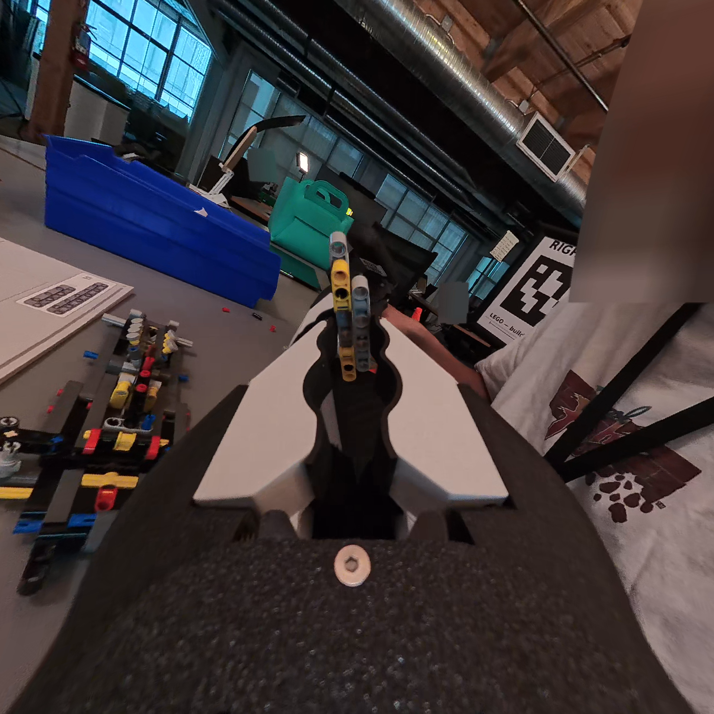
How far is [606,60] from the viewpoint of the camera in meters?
2.79

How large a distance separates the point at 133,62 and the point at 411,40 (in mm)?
4892

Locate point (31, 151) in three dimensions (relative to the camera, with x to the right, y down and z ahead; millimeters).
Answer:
(-636, -401, 586)

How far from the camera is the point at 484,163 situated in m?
4.92

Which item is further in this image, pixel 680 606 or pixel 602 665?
pixel 680 606

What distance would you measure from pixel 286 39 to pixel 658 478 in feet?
21.18

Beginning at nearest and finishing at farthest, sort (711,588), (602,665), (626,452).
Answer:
(602,665) < (711,588) < (626,452)

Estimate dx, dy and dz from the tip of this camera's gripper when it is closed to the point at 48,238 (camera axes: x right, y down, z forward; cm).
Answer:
(-36.2, -12.4, 19.8)

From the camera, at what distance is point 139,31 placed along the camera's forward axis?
15.473 feet

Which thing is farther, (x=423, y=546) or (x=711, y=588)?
(x=711, y=588)

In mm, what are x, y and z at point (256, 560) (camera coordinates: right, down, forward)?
(-17, 34, 50)

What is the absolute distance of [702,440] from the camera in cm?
21.4

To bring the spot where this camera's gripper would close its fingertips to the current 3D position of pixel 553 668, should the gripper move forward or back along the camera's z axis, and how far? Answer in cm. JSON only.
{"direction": "back", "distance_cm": 11.3}

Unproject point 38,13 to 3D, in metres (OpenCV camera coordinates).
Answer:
(-3.951, -4.265, 3.720)

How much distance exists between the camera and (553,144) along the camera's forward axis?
322.4 cm

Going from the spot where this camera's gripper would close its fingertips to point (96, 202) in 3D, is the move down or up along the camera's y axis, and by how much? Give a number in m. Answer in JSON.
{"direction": "up", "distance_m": 0.176}

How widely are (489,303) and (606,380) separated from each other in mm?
575

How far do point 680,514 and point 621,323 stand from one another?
0.17 meters

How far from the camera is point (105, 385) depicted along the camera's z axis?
0.678 feet

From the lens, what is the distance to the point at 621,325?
0.966 ft

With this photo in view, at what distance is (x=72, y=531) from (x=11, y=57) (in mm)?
6664

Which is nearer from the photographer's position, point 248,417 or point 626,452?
point 248,417

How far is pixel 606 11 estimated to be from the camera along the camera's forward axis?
8.007 ft

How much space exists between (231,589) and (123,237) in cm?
49.6

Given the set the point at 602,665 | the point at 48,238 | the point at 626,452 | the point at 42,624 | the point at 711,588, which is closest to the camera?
the point at 602,665

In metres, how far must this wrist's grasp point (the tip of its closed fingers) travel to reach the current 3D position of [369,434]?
0.19

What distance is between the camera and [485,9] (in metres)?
3.02
